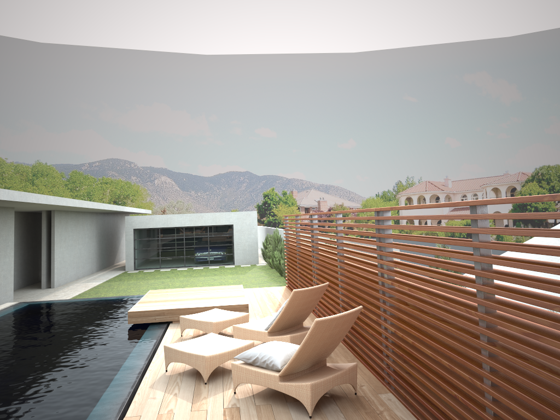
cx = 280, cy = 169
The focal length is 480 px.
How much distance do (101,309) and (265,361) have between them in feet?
20.8

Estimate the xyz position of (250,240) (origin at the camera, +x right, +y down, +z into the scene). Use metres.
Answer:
(-1.57, 3.74, 25.51)

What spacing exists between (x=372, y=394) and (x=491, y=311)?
205cm

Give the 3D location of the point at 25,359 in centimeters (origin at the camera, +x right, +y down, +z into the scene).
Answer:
(-331, 247, 629)

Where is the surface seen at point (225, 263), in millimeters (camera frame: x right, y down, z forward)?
(-2856, 4956, 25363)

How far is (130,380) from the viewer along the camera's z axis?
206 inches

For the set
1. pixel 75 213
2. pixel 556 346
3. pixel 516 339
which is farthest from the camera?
pixel 75 213

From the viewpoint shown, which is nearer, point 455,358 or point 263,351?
point 455,358

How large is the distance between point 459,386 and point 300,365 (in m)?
1.56

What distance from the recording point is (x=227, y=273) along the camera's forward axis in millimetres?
21278

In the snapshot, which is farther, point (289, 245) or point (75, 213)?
point (75, 213)

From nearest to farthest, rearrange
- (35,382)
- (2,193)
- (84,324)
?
1. (35,382)
2. (84,324)
3. (2,193)

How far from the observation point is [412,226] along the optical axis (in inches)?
154

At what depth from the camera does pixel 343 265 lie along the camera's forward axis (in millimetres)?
6198

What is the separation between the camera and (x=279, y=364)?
4386 millimetres

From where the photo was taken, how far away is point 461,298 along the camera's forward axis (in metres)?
3.14

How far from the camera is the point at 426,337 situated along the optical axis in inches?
147

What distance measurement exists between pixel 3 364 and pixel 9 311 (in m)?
4.47

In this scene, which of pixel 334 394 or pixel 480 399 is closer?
pixel 480 399

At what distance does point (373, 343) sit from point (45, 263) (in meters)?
16.8

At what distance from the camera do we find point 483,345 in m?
2.90

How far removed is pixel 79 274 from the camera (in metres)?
21.8

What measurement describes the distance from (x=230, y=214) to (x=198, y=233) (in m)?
1.95
